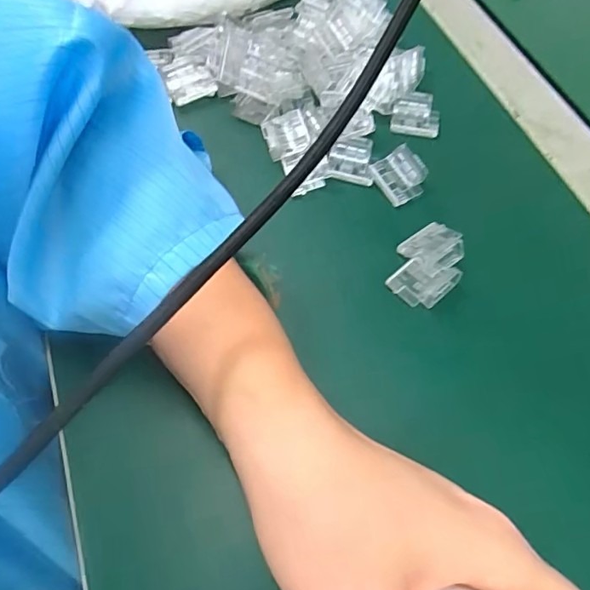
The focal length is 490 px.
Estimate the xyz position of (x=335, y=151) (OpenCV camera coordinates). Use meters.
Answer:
(0.024, -0.084, 0.290)

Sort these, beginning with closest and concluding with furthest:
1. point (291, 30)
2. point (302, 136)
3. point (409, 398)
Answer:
point (409, 398) < point (302, 136) < point (291, 30)

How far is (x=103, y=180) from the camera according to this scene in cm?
19.2

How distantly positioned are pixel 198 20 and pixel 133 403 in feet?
0.839

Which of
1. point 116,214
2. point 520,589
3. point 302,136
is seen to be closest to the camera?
point 520,589

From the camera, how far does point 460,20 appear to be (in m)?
0.365

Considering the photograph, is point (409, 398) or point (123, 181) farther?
point (409, 398)

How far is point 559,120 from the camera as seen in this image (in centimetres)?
31.0

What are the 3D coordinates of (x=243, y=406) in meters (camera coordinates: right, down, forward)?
(-0.016, 0.036, 0.157)

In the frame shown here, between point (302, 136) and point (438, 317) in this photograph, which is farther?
point (302, 136)

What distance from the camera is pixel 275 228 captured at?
0.882ft

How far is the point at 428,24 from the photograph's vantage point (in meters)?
0.339

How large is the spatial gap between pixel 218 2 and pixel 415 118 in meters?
0.155

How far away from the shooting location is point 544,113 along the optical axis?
1.026 ft

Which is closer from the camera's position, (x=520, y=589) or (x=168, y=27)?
(x=520, y=589)

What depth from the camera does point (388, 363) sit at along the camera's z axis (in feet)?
0.817

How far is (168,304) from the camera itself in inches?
5.96

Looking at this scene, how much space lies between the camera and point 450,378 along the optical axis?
0.245 meters

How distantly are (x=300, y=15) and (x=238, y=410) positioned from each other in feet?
0.938

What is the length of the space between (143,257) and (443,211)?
174 millimetres

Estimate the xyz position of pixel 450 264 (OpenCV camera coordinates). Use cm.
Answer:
(8.0, -1.6, 25.3)

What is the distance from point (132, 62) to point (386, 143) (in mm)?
150

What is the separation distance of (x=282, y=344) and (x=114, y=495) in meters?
0.123
